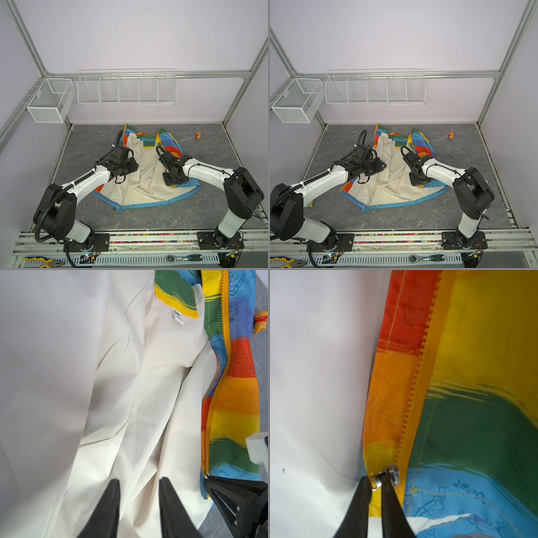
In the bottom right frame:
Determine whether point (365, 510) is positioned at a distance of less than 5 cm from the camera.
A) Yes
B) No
B
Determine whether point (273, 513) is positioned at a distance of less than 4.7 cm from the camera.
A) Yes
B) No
B
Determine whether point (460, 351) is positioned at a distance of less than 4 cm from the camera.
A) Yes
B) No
B
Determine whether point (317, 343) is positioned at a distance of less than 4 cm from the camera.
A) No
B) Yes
A
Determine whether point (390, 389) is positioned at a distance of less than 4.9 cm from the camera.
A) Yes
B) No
B
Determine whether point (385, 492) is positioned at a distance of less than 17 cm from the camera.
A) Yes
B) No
A
